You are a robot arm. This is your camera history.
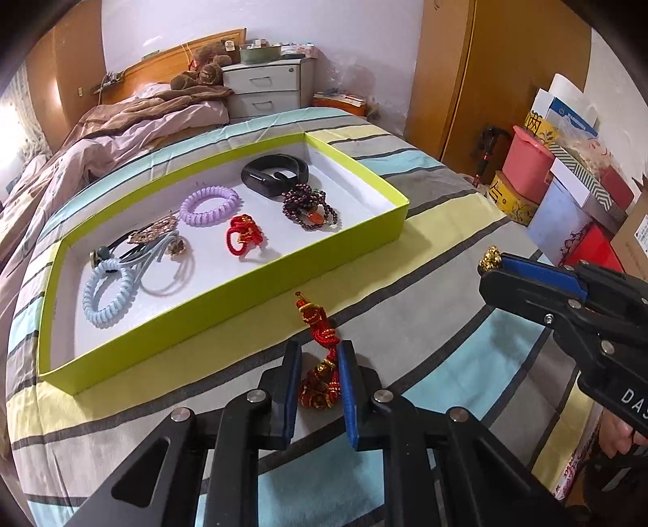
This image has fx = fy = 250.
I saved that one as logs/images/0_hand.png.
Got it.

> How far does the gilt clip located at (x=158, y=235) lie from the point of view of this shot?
The gilt clip located at (x=158, y=235) sits about 17 cm away.
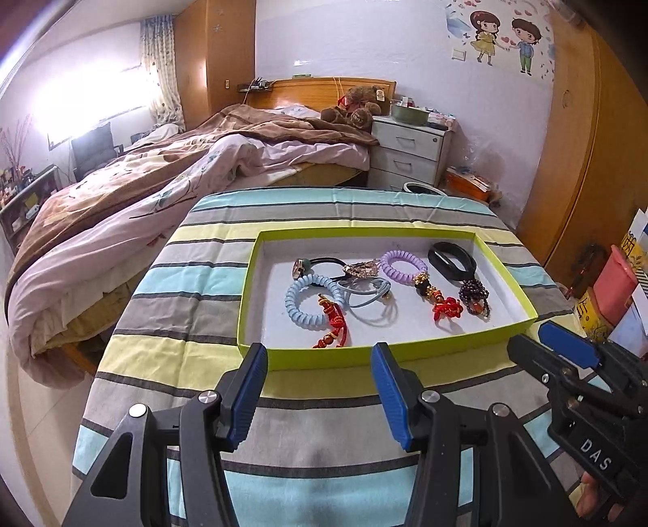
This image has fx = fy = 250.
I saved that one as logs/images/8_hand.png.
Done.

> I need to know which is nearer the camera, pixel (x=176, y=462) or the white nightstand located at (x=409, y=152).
Should be pixel (x=176, y=462).
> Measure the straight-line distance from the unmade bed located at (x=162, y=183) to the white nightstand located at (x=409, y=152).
Close to 115 cm.
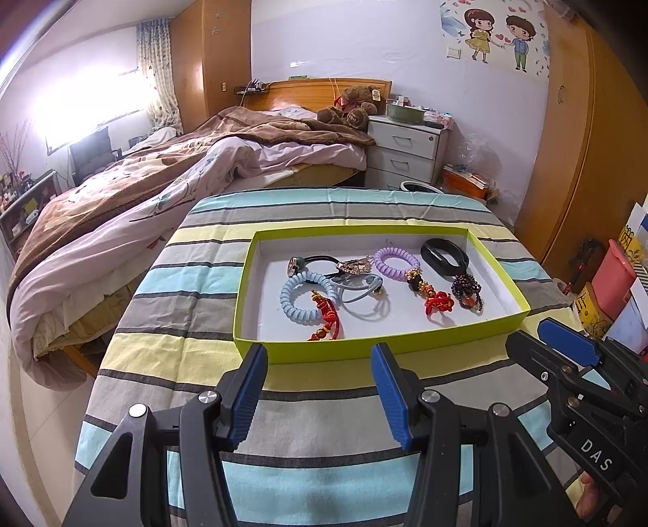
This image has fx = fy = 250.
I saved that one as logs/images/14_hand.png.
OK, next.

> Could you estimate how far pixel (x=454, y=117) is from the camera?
117 cm, roughly.
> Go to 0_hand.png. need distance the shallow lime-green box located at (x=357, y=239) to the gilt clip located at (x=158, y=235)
roughly 16 cm
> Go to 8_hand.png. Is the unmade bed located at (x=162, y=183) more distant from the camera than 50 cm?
yep
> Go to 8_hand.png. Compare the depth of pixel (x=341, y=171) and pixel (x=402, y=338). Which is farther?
I'd go with pixel (x=341, y=171).
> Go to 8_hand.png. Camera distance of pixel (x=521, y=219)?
121 cm from the camera.
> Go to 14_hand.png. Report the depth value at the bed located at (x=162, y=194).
I'd estimate 55 cm.
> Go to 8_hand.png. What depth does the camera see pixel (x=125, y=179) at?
The camera is 77 cm from pixel (x=125, y=179).
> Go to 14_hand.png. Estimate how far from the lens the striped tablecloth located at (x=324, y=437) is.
The camera is 15 cm from the striped tablecloth located at (x=324, y=437).
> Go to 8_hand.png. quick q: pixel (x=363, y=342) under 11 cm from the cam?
nope
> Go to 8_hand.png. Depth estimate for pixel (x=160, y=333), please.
Maybe 19 cm.
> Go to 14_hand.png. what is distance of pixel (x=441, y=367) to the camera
19 cm, roughly.
